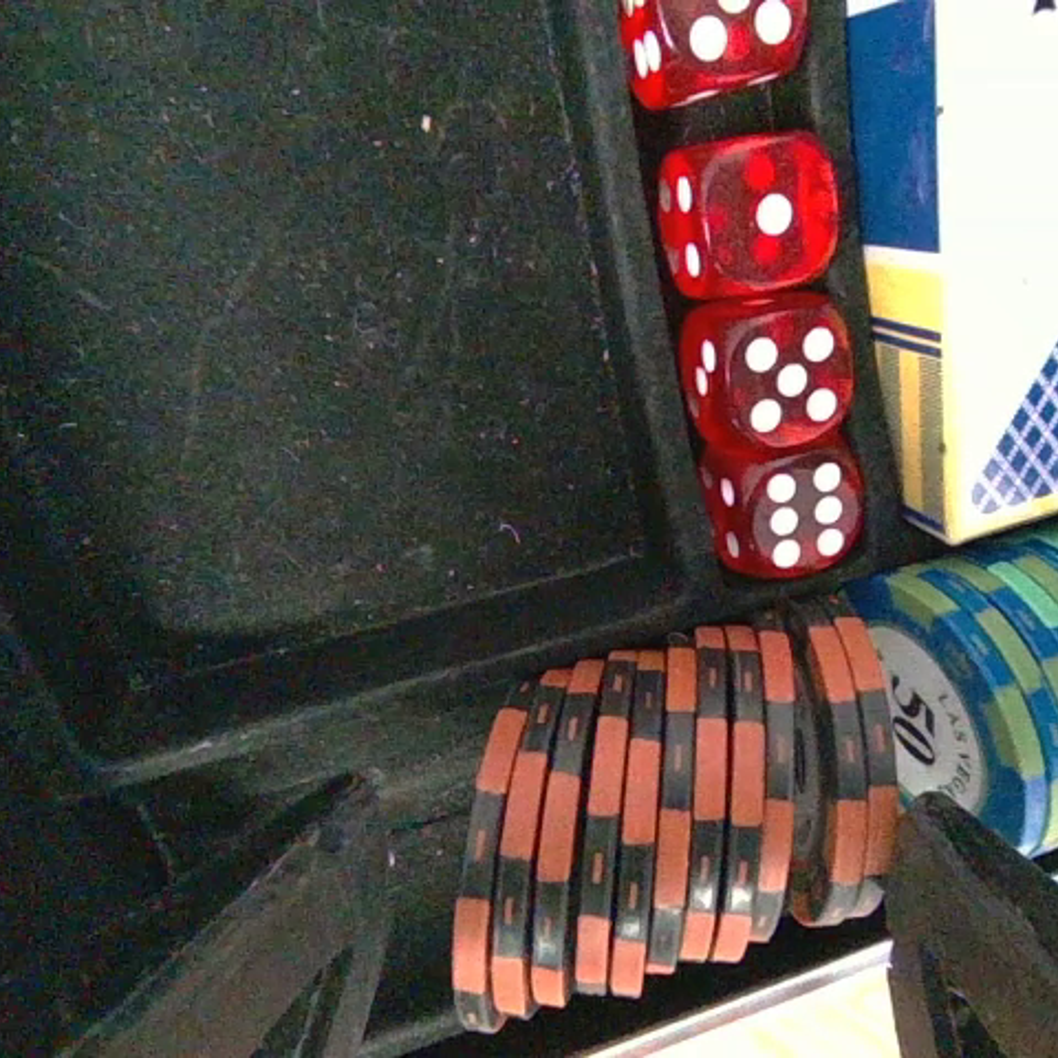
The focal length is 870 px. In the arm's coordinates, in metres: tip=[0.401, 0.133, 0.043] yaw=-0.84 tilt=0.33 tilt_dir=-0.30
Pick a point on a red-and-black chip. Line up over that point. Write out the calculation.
Red-and-black chip: pixel (646, 715)
Spot straight below the gripper: (647, 818)
Error right in the image: about 0.000 m
Error up in the image: about 0.012 m
Image right, in the arm's axes = (cos(yaw), sin(yaw)) = (cos(-0.84), sin(-0.84)) = (0.667, -0.745)
Image up, in the arm's axes = (-sin(yaw), cos(yaw)) = (0.745, 0.667)
Move = error right * image right + error up * image up = 0.000 * (0.667, -0.745) + 0.012 * (0.745, 0.667) = (0.009, 0.008) m
Target = tip + move = (0.401, 0.133) + (0.009, 0.008) = (0.410, 0.141) m
Distance to move = sqrt(0.009^2 + 0.008^2) = 0.012 m
Lined up before the move (within 0.02 m)? 0.012 < 0.02, so yes
